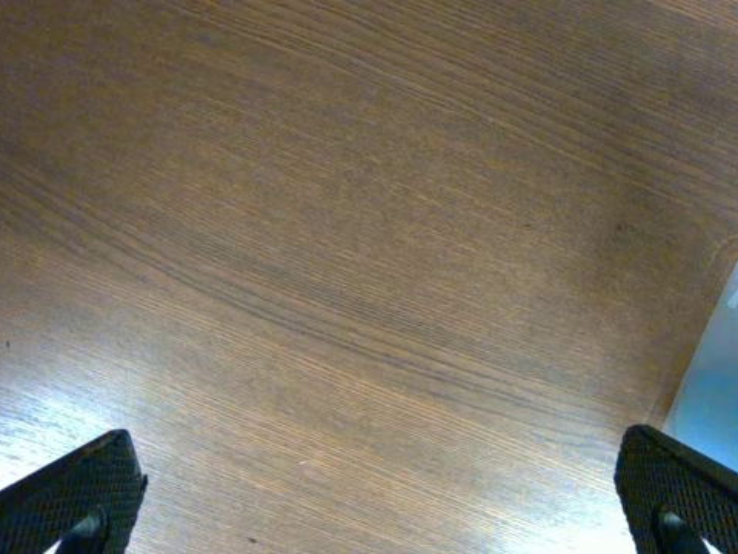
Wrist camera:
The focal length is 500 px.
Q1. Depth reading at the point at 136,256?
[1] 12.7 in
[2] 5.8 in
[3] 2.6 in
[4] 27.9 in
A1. 1

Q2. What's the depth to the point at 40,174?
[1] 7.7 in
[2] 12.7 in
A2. 2

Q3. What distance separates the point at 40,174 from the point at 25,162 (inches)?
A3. 0.5 in

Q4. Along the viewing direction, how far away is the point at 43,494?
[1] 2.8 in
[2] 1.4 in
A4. 1

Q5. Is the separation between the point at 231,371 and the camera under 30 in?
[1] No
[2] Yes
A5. 2

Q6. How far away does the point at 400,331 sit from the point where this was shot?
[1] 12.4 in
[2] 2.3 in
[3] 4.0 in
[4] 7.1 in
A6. 1

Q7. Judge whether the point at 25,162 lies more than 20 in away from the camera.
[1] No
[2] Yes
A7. 1

